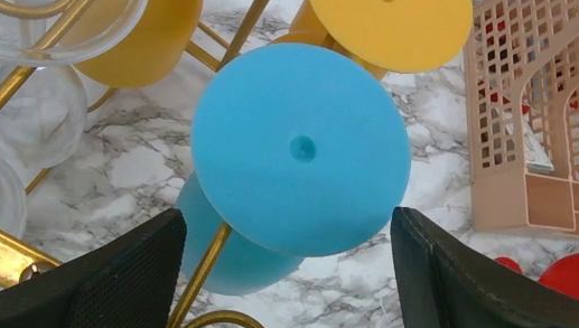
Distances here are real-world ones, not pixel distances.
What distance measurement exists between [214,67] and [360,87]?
33.2 cm

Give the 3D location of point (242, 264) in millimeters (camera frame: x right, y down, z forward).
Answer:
(-23, 50, 243)

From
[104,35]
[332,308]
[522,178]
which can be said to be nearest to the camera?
[104,35]

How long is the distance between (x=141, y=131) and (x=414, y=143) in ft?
1.10

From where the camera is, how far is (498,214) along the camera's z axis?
1.932 feet

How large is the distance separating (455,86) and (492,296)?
0.63 m

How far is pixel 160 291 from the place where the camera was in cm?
12.4

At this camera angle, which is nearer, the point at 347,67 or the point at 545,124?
the point at 347,67

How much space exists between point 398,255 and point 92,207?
1.252 feet

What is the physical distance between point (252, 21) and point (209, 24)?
0.566 ft

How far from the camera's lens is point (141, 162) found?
48.0 cm

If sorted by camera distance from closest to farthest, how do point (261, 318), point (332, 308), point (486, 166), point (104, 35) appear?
point (104, 35)
point (261, 318)
point (332, 308)
point (486, 166)

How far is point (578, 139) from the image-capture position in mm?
675

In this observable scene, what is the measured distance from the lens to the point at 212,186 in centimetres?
15.2

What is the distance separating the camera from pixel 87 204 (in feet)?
1.49

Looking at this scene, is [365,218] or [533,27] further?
[533,27]

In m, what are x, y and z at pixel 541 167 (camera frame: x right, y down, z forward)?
(0.319, 0.004, 0.597)

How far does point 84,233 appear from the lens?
44.8 cm

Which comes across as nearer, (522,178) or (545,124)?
(522,178)

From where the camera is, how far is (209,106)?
159 mm

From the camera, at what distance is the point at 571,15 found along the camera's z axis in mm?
535

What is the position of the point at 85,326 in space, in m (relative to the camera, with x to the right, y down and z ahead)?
(-0.034, 0.028, 0.084)

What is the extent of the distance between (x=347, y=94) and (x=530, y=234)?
579 millimetres
